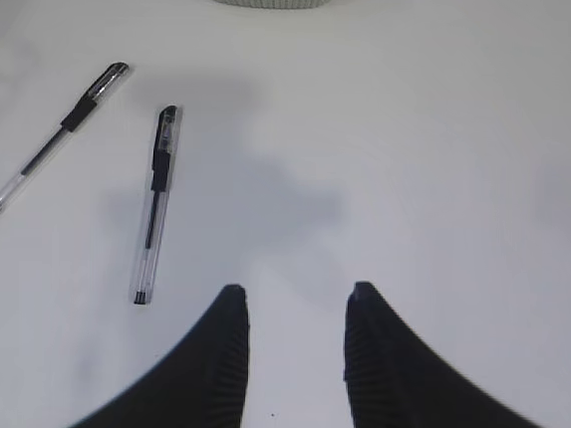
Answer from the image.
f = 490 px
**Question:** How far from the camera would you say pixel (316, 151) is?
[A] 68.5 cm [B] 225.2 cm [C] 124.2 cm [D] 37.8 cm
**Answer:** [D] 37.8 cm

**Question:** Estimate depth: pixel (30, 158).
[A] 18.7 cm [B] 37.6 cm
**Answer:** [B] 37.6 cm

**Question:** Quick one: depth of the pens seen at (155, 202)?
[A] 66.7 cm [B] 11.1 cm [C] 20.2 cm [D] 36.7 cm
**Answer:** [D] 36.7 cm

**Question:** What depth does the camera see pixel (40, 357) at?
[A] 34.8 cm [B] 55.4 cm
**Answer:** [A] 34.8 cm

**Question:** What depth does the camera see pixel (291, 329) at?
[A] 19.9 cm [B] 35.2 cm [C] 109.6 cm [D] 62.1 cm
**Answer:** [B] 35.2 cm

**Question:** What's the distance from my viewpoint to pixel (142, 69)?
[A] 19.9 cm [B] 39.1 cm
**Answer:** [B] 39.1 cm

